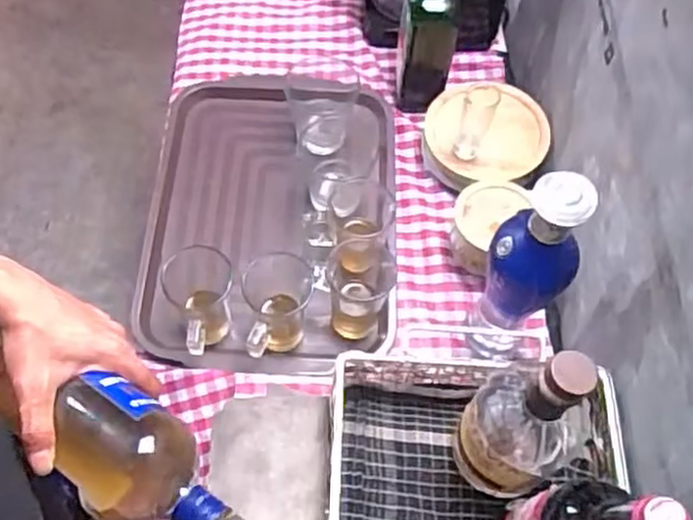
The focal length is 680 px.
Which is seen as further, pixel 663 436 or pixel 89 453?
pixel 663 436

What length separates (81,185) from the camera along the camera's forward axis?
170.5 centimetres

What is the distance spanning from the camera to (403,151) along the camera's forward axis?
91.5cm

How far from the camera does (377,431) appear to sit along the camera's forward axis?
2.236 feet

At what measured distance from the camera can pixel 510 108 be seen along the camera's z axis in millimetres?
873

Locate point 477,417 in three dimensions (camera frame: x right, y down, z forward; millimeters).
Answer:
(111, 135, 586)

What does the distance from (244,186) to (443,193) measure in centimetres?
25.8

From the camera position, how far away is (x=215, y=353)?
751mm

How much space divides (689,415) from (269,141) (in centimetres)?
60.1

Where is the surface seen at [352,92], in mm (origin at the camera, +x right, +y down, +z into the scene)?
(8, -229, 935)

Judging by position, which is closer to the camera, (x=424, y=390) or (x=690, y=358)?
(x=690, y=358)

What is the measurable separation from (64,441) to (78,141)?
142.9 centimetres

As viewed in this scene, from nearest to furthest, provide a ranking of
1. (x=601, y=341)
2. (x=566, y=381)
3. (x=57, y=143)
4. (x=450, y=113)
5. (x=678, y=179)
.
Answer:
(x=566, y=381), (x=678, y=179), (x=601, y=341), (x=450, y=113), (x=57, y=143)

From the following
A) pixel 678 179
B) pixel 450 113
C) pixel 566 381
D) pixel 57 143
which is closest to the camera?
pixel 566 381

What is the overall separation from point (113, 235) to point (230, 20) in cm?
77.7

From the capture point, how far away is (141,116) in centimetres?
175.9

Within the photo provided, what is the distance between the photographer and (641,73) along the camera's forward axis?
24.83 inches

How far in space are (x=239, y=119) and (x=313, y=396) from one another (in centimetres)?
42.2

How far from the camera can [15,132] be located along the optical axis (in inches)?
69.69

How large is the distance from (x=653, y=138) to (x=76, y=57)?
171.2 cm

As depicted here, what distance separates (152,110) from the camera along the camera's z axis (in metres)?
1.76

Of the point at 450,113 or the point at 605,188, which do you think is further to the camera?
the point at 450,113

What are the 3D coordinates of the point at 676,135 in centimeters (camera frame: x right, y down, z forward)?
(26.5, -10.0, 56.6)
